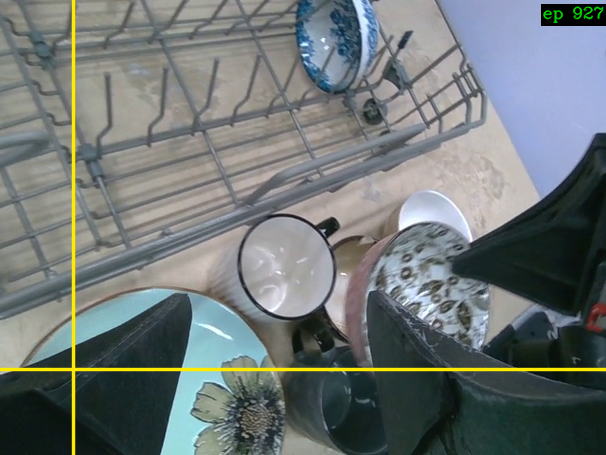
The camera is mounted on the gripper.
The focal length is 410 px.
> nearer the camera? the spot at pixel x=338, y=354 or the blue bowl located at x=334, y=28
the spot at pixel x=338, y=354
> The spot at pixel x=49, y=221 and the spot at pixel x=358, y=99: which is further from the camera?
the spot at pixel x=358, y=99
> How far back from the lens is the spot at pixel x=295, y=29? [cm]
48.8 cm
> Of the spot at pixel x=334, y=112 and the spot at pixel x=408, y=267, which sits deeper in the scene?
the spot at pixel x=334, y=112
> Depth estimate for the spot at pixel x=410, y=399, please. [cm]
9.2 cm
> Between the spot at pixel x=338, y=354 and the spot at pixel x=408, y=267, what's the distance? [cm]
10.3 cm
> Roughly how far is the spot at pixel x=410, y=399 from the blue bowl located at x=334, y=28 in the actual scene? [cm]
46.0 cm
